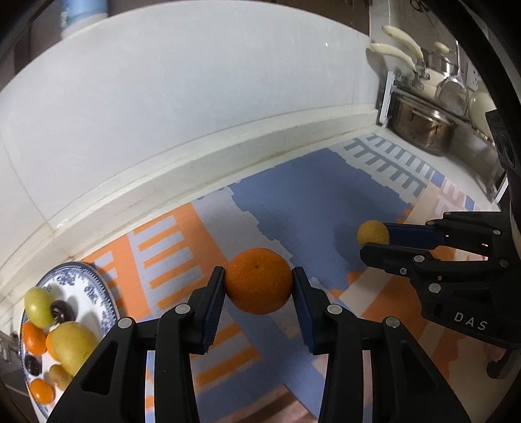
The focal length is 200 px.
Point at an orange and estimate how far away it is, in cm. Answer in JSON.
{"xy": [257, 276], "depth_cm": 9.9}
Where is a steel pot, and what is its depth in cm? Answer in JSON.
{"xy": [411, 115], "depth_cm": 32.0}
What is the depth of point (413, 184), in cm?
24.7
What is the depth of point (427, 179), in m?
0.258
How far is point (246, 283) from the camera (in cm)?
9.8
